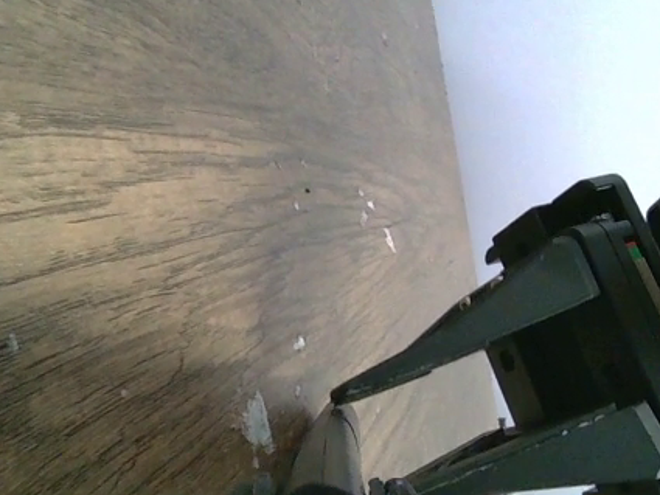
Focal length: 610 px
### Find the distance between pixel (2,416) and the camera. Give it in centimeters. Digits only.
9.3

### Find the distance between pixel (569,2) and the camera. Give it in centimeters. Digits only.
73.6

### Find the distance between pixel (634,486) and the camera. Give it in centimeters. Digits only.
17.8

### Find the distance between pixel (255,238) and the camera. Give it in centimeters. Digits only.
19.3

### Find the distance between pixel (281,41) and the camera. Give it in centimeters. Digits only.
24.5

